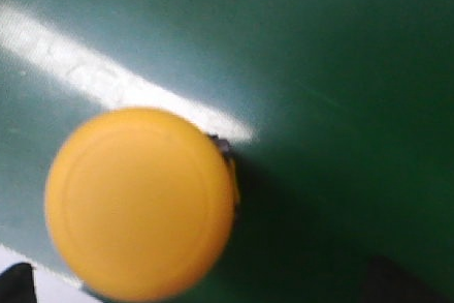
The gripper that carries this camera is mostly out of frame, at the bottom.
Q: Looking at the gripper, is the yellow button off to its left or its right? Answer in JSON.
A: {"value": "left"}
